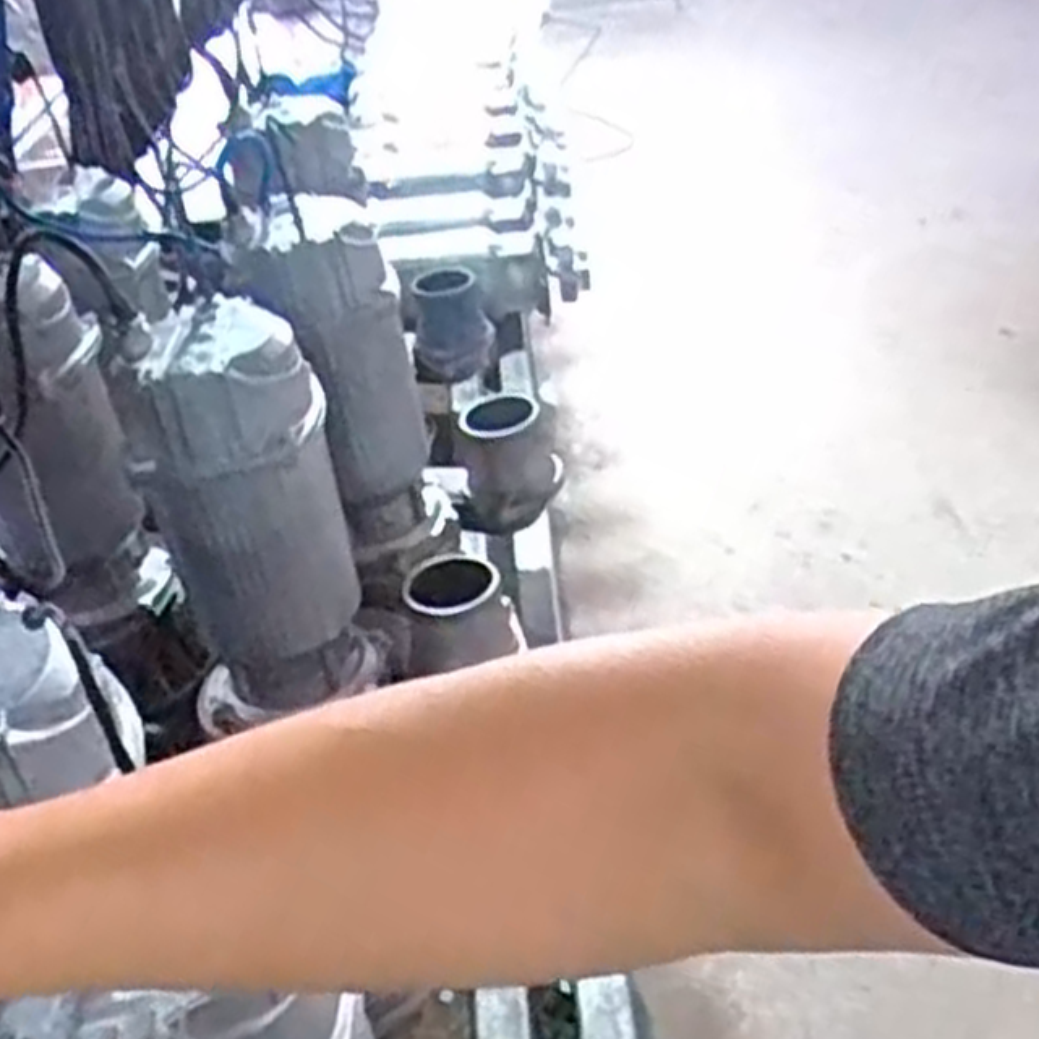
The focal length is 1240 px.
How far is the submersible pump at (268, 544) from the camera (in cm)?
91.0
